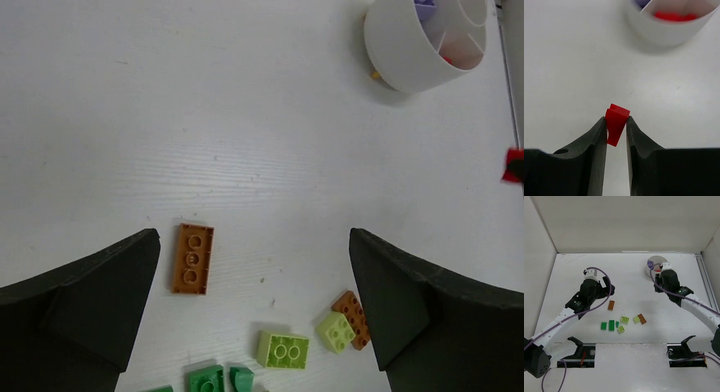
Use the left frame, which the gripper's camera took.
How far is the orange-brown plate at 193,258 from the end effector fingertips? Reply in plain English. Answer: About 167mm from the orange-brown plate at 193,258.
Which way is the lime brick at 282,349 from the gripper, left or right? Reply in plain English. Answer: It's right for the lime brick at 282,349.
